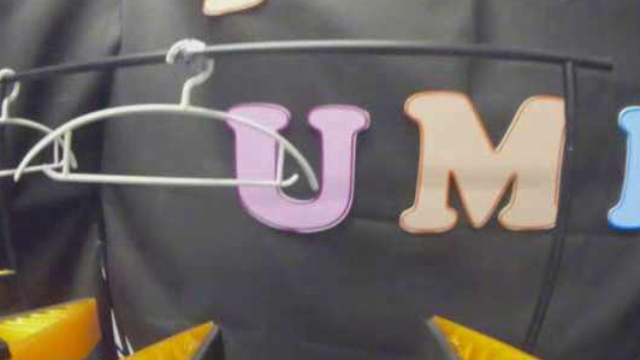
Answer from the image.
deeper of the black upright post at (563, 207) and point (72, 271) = point (72, 271)
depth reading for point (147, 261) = 906 millimetres
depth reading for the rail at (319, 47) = 421 millimetres
